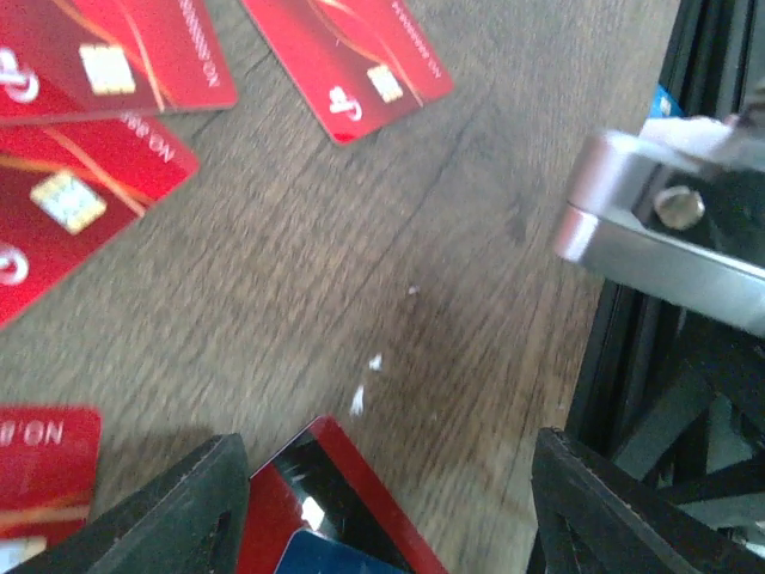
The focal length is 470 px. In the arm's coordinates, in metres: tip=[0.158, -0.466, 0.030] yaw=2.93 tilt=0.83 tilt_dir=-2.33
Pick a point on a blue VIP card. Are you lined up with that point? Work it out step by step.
Blue VIP card: at (308, 555)
Going straight down, the gripper lands at: (348, 454)
Offset right in the image ~ -0.010 m
Offset up in the image ~ -0.022 m
Image right, in the arm's axes = (cos(yaw), sin(yaw)) = (cos(2.93), sin(2.93)) = (-0.978, 0.210)
Image up, in the arm's axes = (-sin(yaw), cos(yaw)) = (-0.210, -0.978)
Move = offset right * image right + offset up * image up = -0.010 * (-0.978, 0.210) + (-0.022) * (-0.210, -0.978) = (0.014, 0.019) m
Goal = tip + move = (0.158, -0.466) + (0.014, 0.019) = (0.172, -0.447) m
Distance to move = sqrt(0.014**2 + 0.019**2) = 0.024 m
Lined up (within 0.02 m)? 0.024 >= 0.02, so no
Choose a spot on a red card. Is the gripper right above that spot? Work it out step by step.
Red card: at (360, 59)
Going straight down, the gripper lands at: (348, 454)
Offset right in the image ~ 0.001 m
Offset up in the image ~ 0.111 m
Image right, in the arm's axes = (cos(yaw), sin(yaw)) = (cos(2.93), sin(2.93)) = (-0.978, 0.210)
Image up, in the arm's axes = (-sin(yaw), cos(yaw)) = (-0.210, -0.978)
Move = offset right * image right + offset up * image up = 0.001 * (-0.978, 0.210) + 0.111 * (-0.210, -0.978) = (-0.024, -0.108) m
Goal = tip + move = (0.158, -0.466) + (-0.024, -0.108) = (0.134, -0.574) m
Distance to move = sqrt((-0.024)**2 + (-0.108)**2) = 0.111 m
Lined up (within 0.02 m)? 0.111 >= 0.02, so no
